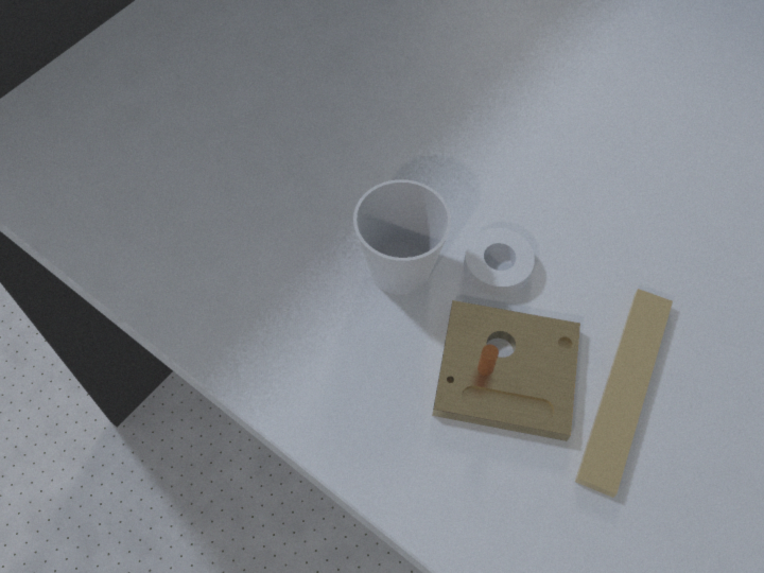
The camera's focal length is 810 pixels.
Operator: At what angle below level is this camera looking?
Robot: 60°
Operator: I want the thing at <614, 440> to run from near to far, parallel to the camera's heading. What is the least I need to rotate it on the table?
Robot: 22°
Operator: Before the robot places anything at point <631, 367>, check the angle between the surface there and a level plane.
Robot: 0°
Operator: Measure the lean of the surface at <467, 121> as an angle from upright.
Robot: 90°
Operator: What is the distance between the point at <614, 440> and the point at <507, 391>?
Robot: 4 inches
